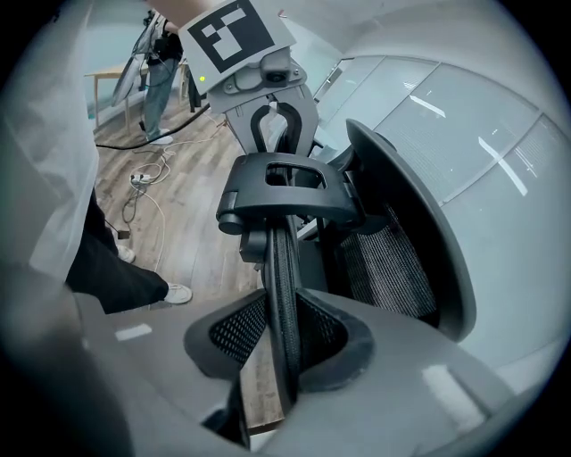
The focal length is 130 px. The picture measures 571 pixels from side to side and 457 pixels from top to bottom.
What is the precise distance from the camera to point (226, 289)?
0.901 metres

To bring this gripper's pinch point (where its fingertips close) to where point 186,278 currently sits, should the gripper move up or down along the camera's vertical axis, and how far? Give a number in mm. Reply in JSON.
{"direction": "down", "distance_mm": 304}

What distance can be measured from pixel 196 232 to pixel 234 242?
31.9 centimetres

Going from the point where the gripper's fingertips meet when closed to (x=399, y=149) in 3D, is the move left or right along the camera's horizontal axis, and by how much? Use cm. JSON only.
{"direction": "right", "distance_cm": 107.7}

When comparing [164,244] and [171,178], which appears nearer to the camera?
[164,244]

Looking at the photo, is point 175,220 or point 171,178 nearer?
point 175,220

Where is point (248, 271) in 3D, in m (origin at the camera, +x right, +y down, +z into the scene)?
(-0.302, 0.361, 1.047)

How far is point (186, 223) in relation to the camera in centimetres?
95.5

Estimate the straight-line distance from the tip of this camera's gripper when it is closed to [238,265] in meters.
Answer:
1.028

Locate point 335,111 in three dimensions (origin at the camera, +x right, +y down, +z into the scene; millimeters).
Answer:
(924, -2177, 1975)

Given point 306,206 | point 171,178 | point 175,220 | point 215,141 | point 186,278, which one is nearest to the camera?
point 306,206

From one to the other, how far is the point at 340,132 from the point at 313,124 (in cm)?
227.5

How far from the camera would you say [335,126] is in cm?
188.6

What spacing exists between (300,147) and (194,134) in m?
2.141

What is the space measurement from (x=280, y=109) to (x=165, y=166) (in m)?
1.581

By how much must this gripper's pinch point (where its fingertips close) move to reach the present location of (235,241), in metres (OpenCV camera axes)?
(-0.424, 0.067, 1.002)

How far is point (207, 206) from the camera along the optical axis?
111.2 centimetres

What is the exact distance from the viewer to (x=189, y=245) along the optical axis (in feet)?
2.950

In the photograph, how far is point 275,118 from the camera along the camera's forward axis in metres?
1.422

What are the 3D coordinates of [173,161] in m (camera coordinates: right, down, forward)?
(-1.194, -0.708, 1.106)

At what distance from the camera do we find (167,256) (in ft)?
2.553

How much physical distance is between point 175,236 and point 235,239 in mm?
491

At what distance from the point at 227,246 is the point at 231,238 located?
7.9 cm

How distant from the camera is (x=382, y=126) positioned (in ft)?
3.640

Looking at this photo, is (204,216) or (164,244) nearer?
(164,244)

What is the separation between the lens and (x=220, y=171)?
4.493 ft

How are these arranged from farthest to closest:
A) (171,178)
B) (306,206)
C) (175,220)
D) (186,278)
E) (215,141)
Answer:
1. (215,141)
2. (171,178)
3. (175,220)
4. (186,278)
5. (306,206)
